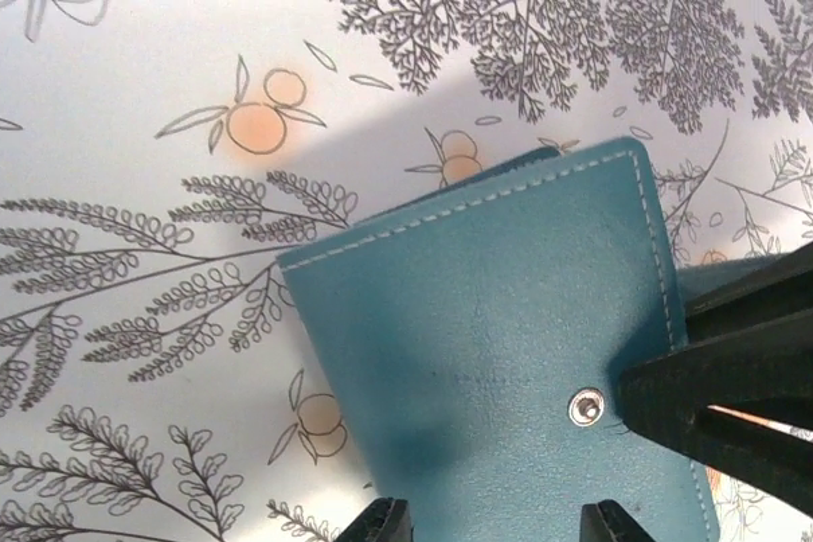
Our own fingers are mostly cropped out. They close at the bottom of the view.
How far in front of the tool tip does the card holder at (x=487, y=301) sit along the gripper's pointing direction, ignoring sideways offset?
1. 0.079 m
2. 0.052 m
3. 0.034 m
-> 3. 0.034 m
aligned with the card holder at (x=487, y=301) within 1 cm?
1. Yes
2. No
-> 2. No
